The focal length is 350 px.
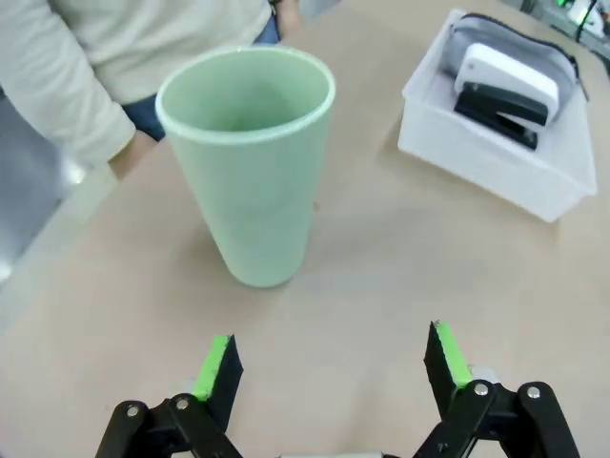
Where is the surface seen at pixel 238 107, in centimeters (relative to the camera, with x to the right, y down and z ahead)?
(-4.2, -8.0, 20.6)

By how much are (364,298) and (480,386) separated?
0.18 meters

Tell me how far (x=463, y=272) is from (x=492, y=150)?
117mm

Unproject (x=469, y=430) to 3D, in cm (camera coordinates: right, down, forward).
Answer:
(4.3, 5.2, 7.4)

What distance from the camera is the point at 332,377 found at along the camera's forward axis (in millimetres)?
241

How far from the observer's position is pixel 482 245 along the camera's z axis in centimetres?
29.7

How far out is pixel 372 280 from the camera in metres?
0.28

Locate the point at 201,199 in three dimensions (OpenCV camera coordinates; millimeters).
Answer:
(-56, -19, 180)

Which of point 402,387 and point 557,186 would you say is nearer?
point 402,387

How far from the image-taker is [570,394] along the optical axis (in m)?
0.22

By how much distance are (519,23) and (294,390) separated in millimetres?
840

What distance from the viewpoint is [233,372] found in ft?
0.41

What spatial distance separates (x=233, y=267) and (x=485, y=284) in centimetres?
21.7

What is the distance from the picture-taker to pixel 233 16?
44.8cm

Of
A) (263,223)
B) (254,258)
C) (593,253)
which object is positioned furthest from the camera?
(593,253)

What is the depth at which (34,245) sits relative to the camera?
133.8 centimetres

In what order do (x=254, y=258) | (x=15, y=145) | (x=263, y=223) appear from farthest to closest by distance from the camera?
(x=15, y=145) → (x=254, y=258) → (x=263, y=223)

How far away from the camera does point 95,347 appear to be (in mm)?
244

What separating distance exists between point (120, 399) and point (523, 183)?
1.342 ft

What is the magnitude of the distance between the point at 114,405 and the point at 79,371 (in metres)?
0.05

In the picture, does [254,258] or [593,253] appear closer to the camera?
[254,258]

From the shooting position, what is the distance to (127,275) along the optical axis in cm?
27.9

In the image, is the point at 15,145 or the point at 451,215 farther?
the point at 15,145
